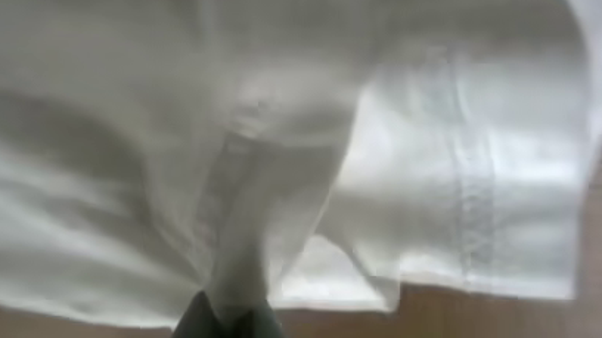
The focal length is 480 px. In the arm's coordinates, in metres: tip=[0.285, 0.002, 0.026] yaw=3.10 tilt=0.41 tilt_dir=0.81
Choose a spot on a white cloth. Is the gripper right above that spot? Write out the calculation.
White cloth: at (363, 115)
Going straight down, the gripper lands at: (271, 182)
Gap right in the image ≈ 0.018 m
Gap up in the image ≈ 0.020 m
Image right, in the arm's axes = (cos(yaw), sin(yaw)) = (cos(3.10), sin(3.10)) = (-0.999, 0.042)
Image up, in the arm's axes = (-sin(yaw), cos(yaw)) = (-0.042, -0.999)
Move = gap right × image right + gap up × image up = 0.018 × (-0.999, 0.042) + 0.020 × (-0.042, -0.999) = (-0.019, -0.019) m
Goal = tip + move = (0.285, 0.002) + (-0.019, -0.019) = (0.266, -0.017) m
Distance to move = √((-0.019)² + (-0.019)²) = 0.027 m
Lined up (within 0.02 m)? 0.027 ≥ 0.02, so no
